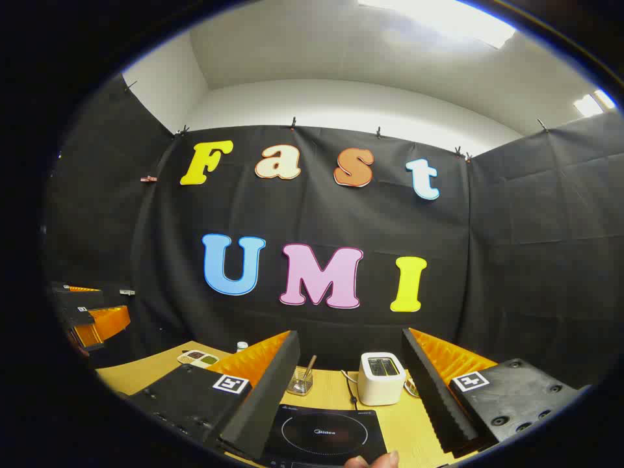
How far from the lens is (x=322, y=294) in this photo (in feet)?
3.153

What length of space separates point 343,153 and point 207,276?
1.096 metres

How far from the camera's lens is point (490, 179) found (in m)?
0.899

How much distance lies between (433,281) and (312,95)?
6.520ft

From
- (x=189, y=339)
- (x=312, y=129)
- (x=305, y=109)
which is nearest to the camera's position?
(x=189, y=339)

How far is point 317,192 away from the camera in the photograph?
1102 millimetres

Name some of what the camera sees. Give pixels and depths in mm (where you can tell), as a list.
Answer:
- stick [311,363]: 637 mm
- black induction cooktop [322,435]
- white toaster [382,378]: 449 mm

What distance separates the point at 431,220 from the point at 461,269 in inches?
14.53

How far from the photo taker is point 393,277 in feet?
3.155

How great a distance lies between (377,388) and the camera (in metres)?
0.435

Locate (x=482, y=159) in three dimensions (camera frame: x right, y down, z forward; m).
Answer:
(1.121, -0.600, 0.979)

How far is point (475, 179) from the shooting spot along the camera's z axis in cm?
102.4

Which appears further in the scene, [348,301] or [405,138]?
[405,138]

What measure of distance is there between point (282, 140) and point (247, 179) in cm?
35.5

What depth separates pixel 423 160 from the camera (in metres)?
1.128

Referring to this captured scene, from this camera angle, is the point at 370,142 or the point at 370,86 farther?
the point at 370,86

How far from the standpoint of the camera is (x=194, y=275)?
943 millimetres

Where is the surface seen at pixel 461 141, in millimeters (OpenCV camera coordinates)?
(1457, -1110, 1529)
